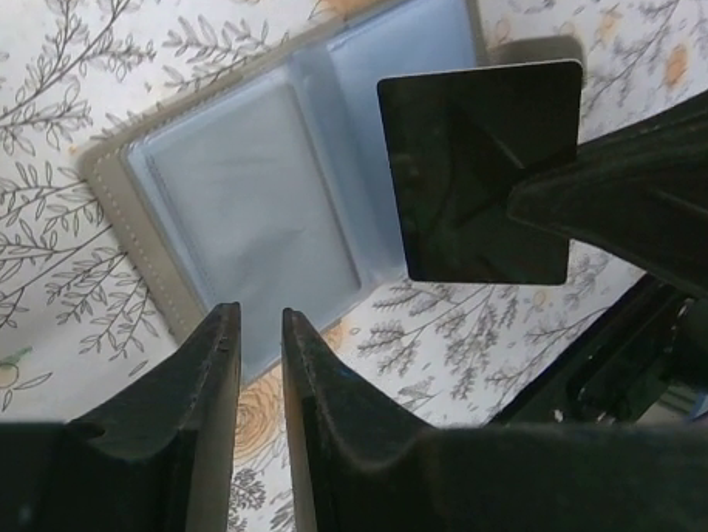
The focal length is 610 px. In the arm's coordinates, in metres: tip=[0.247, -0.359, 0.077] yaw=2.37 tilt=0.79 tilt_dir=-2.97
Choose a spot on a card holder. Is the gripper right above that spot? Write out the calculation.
Card holder: at (249, 195)
Where the gripper would land: (164, 259)
Gap right in the picture ≈ 0.031 m
Gap up in the picture ≈ 0.019 m
Picture right, in the arm's axes = (cos(yaw), sin(yaw)) = (cos(2.37), sin(2.37)) = (-0.717, 0.697)
Picture up, in the arm's axes = (-sin(yaw), cos(yaw)) = (-0.697, -0.717)
Move = gap right * picture right + gap up * picture up = 0.031 * (-0.717, 0.697) + 0.019 * (-0.697, -0.717) = (-0.035, 0.008) m
Goal = tip + move = (0.247, -0.359) + (-0.035, 0.008) = (0.212, -0.351) m
Distance to move = sqrt((-0.035)^2 + 0.008^2) = 0.036 m
Lined up (within 0.02 m)? 0.036 >= 0.02, so no
